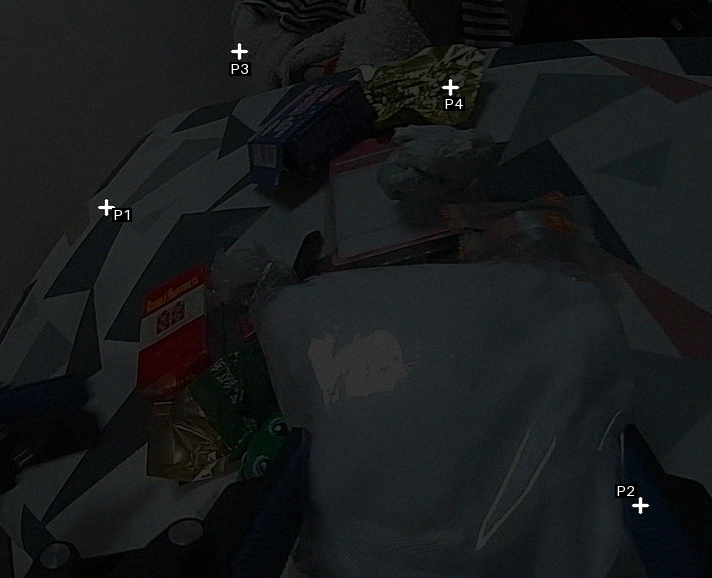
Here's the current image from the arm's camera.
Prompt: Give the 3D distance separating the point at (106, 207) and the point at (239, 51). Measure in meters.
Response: 0.580 m

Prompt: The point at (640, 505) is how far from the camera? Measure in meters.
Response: 0.081 m

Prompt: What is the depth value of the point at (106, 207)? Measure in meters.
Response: 0.573 m

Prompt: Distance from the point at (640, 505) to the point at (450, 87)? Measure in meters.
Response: 0.374 m

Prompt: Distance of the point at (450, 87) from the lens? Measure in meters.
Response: 0.385 m

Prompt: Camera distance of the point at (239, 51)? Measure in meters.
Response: 0.976 m

